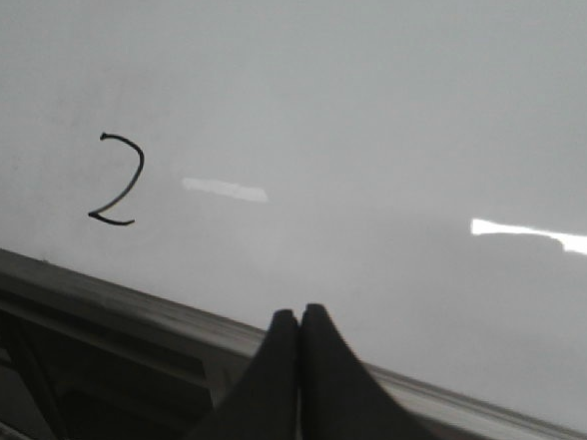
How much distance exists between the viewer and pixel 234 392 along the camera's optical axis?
7.9 cm

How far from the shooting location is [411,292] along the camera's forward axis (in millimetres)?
271

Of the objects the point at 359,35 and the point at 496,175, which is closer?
the point at 496,175

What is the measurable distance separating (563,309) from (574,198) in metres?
0.06

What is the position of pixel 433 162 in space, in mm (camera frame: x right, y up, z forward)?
(77, 32, 266)

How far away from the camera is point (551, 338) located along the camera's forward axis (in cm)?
24.2

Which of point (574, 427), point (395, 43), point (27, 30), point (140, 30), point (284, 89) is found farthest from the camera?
point (27, 30)

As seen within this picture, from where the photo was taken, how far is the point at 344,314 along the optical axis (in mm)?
288

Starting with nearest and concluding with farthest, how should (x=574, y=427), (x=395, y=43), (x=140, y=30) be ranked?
(x=574, y=427)
(x=395, y=43)
(x=140, y=30)

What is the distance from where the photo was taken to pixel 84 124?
38.0 centimetres

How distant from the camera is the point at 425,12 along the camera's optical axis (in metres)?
0.27

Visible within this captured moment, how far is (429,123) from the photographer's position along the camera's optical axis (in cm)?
26.7

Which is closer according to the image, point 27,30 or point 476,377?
point 476,377

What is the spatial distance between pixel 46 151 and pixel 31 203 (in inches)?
1.73

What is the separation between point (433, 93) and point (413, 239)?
0.267 feet

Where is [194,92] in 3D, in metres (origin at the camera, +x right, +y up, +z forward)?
(-0.068, 0.088, 0.337)

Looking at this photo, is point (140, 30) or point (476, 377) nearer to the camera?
point (476, 377)

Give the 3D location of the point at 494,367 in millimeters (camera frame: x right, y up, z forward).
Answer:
(104, -76, 254)

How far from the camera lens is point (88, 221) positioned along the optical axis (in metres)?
0.38

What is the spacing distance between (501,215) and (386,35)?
0.391ft

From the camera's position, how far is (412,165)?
27.1 centimetres

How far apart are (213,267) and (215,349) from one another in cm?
5.3

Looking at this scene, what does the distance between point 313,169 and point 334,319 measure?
0.09m
